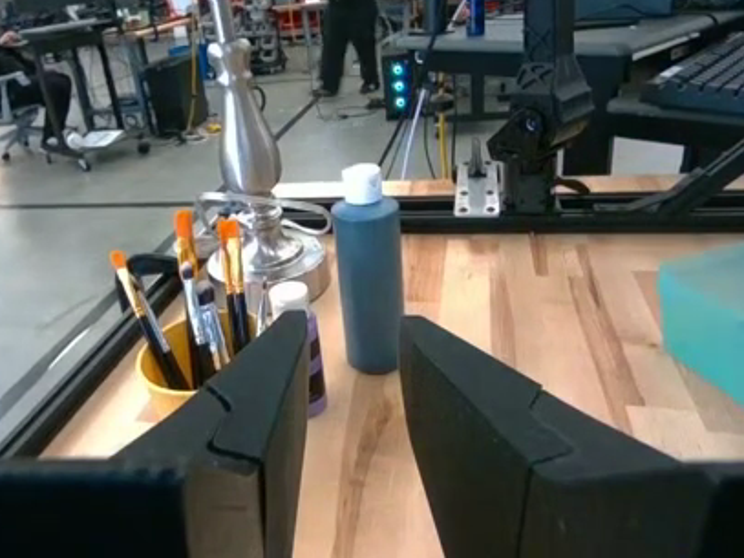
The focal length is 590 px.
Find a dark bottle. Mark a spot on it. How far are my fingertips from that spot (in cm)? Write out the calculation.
Where the fingertips would meet: at (354, 337), depth ≈ 11.0 cm
Dark bottle: at (370, 273), depth ≈ 43.2 cm
Forward = object depth - fingertip depth = 43.2 - 11.0 = 32.2 cm
Right of the fingertips ≈ 4.1 cm
Down from the fingertips ≈ 0.9 cm
Distance = sqrt(forward^2 + right^2 + down^2) = sqrt(32.2^2 + 4.1^2 + 0.9^2) = 32.5 cm
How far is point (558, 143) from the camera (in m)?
0.620
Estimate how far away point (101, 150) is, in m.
4.528
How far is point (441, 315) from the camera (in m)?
0.531
